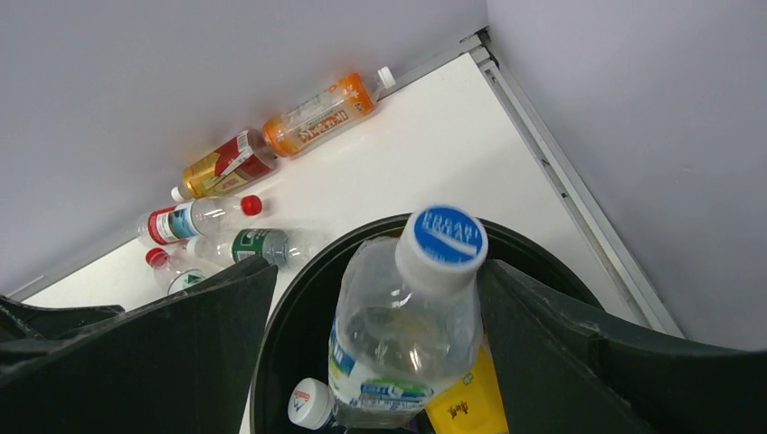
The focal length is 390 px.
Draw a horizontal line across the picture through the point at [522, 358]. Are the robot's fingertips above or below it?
above
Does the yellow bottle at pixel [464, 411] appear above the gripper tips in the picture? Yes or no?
no
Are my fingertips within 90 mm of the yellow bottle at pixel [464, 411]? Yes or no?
no
